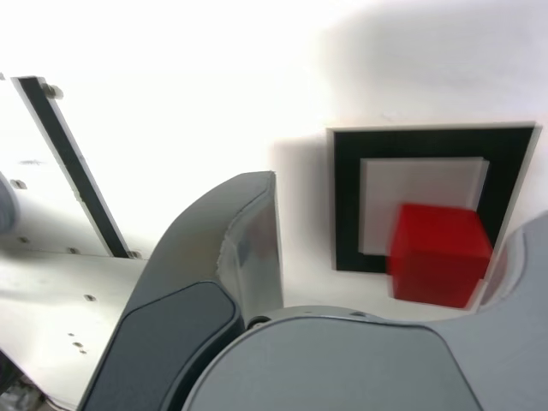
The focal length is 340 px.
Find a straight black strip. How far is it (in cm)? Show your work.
Location: (65, 145)
Endpoints: (27, 77), (121, 257)
Span in the image = sqrt((121 - 27)**2 + (257 - 77)**2) = 203 px
Actual span ~ 14.9 cm
Depth = focal length * actual span / span in the image = 340 * 14.9 / 203 = 25.0 cm
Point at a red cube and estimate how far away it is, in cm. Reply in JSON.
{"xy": [440, 250], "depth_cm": 16.2}
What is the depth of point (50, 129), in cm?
22.2
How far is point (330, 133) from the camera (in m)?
0.181
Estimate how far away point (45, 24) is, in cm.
18.1
